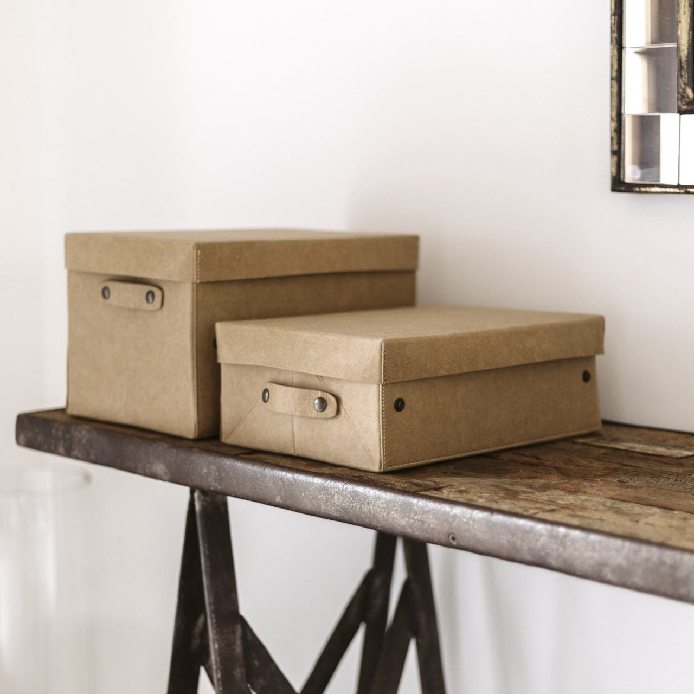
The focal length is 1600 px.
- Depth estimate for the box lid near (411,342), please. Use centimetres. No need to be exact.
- 149 centimetres.
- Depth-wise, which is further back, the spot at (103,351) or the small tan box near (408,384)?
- The spot at (103,351).
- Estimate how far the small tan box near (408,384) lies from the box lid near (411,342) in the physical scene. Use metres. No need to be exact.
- 0.04 metres.
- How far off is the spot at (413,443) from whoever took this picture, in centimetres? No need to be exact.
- 150 centimetres.
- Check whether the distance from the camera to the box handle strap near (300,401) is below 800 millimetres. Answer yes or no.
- No.
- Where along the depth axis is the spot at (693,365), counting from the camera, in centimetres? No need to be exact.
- 170 centimetres.
